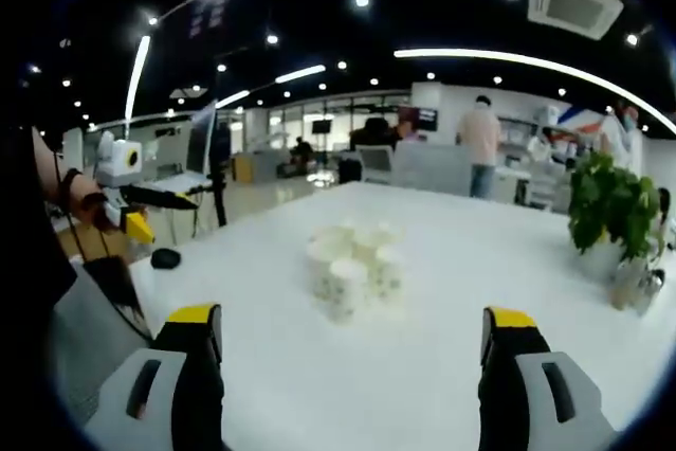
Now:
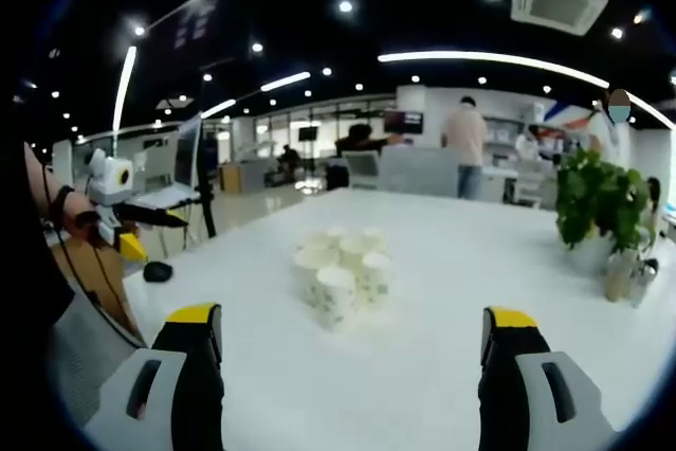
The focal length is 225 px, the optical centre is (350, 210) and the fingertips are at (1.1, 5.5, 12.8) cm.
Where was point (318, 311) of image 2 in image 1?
[329, 304]
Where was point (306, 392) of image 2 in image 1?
[312, 386]
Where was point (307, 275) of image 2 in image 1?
[319, 267]
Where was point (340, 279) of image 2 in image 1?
[353, 272]
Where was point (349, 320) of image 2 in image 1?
[360, 314]
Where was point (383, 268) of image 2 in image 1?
[396, 263]
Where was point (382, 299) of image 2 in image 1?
[394, 293]
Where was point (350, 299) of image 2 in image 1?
[362, 292]
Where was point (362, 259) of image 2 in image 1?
[375, 254]
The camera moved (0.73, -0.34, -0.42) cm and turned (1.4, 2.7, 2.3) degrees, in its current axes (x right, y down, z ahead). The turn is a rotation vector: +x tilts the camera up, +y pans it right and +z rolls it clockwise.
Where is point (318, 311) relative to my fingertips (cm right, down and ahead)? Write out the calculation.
Same point in image 1: (329, 304)
Lens distortion: small
With the camera's turn undone = (329, 304) rotated by (-1.4, -2.7, -2.3) degrees = (322, 312)
Shift in x = 322 − 318 = 4 px, too small to triangulate
Depth by eye ≈ 33.6 cm
Right of the camera ≈ -5.1 cm
Down from the camera ≈ 16.5 cm
Offset = (right, down, depth) − fingertips = (-5.1, 16.5, 33.6) − (1.1, 5.5, 12.8) = (-6.2, 11.0, 20.8) cm
Between the fingers? no
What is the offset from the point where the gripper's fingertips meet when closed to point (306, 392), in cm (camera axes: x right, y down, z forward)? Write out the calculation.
Same point in image 1: (312, 386)
Lens distortion: too large to triangulate
Depth by eye ≈ 19.4 cm
Right of the camera ≈ -5.1 cm
Down from the camera ≈ 21.2 cm
Offset = (right, down, depth) − fingertips = (-5.1, 21.2, 19.4) − (1.1, 5.5, 12.8) = (-6.2, 15.7, 6.6) cm
Between the fingers? no
